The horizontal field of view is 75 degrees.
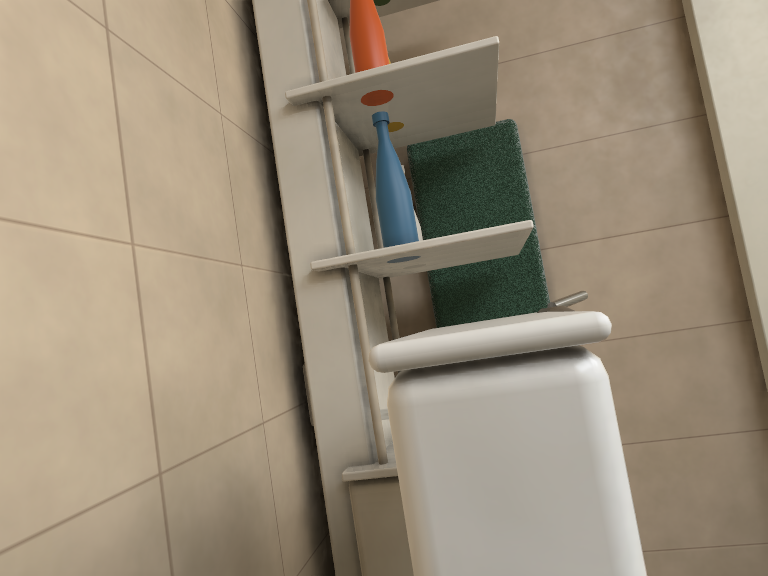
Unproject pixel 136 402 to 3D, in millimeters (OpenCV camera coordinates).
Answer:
(-305, 141, 618)

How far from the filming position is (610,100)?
59.11 inches

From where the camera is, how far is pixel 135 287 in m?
0.652

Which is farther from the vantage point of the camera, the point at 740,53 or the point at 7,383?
the point at 740,53

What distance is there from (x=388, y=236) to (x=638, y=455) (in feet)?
3.289

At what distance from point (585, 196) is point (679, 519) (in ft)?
3.140

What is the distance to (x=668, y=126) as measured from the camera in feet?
4.808

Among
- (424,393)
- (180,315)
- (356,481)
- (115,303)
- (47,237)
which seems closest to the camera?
(424,393)

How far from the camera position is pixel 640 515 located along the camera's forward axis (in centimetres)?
143.1

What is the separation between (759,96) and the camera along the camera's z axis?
1336mm

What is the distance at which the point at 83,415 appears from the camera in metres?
0.537

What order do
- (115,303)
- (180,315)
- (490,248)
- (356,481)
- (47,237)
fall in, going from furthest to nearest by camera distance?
(490,248), (356,481), (180,315), (115,303), (47,237)

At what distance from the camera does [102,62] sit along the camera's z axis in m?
0.665

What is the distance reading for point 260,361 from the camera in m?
0.963

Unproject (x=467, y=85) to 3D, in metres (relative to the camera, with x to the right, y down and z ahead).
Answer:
(0.189, -0.458, 1.134)

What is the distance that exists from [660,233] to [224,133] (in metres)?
1.220

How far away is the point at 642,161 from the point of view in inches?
58.07

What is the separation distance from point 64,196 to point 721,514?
5.580 ft

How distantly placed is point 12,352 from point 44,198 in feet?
0.558

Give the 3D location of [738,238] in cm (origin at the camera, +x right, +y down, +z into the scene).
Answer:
(95.4, -13.3, 134.9)

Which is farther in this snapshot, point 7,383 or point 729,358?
point 729,358

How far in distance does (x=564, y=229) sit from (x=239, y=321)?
1.033 m

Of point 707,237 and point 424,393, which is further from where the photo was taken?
point 707,237
